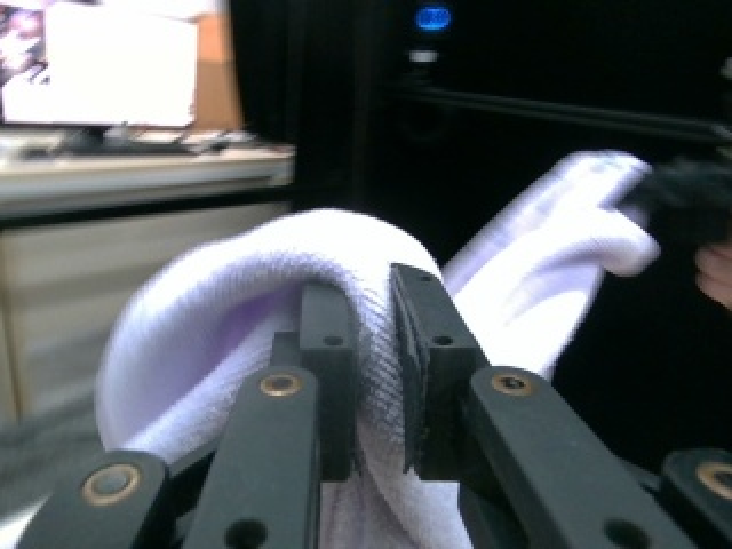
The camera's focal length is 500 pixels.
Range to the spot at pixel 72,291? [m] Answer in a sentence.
The range from the camera to the spot at pixel 72,291 is 1.38 metres.
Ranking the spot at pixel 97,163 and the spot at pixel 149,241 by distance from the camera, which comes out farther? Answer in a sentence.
Of the spot at pixel 97,163 and the spot at pixel 149,241, the more distant from the viewpoint is the spot at pixel 149,241.
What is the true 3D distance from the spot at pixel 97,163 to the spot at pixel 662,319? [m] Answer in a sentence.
Going straight from the spot at pixel 97,163 to the spot at pixel 662,319 covers 1.39 metres.
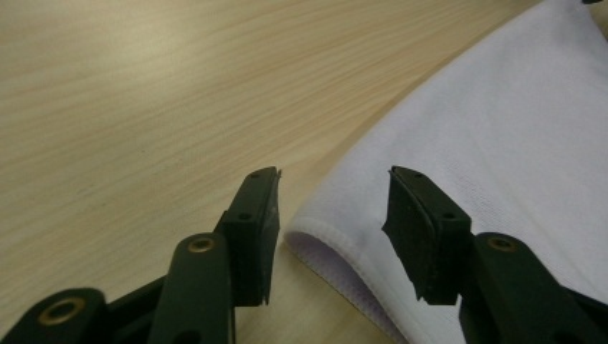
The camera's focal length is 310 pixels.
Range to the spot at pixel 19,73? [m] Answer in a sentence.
The range from the camera to the spot at pixel 19,73 is 0.16 metres.
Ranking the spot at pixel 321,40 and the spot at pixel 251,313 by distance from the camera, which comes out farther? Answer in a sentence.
Of the spot at pixel 321,40 and the spot at pixel 251,313, the more distant from the viewpoint is the spot at pixel 321,40.
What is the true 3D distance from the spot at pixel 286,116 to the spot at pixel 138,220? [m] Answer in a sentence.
Going straight from the spot at pixel 286,116 to the spot at pixel 138,220 covers 0.09 metres.
